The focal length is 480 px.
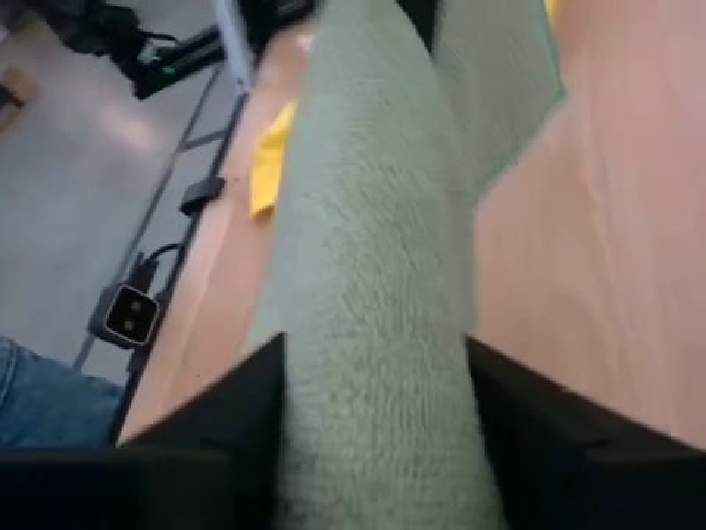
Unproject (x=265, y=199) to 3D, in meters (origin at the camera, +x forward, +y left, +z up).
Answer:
(0.421, 0.079, 0.058)

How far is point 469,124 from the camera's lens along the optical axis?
0.136m

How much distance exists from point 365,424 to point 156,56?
78.9cm

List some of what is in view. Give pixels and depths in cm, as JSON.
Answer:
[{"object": "towel", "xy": [378, 405], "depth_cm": 7.7}, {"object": "thick roll", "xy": [378, 252], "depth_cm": 9.1}]

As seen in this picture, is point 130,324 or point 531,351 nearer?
point 531,351

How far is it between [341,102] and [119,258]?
2.393 meters

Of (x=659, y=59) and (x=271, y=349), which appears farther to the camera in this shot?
(x=659, y=59)

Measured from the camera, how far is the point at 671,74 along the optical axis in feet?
0.972

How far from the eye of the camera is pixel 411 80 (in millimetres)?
113

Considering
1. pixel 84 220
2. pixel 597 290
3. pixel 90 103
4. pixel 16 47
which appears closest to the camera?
pixel 597 290

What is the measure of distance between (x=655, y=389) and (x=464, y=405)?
17.9 cm

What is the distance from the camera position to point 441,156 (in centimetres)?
10.9

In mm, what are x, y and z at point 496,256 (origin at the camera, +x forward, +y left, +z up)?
(290, -84, 5)

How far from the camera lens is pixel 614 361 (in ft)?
0.757

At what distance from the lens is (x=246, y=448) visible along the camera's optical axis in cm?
6.5

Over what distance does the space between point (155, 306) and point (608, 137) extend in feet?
1.209

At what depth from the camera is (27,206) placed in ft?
10.592

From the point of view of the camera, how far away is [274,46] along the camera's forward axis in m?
0.604
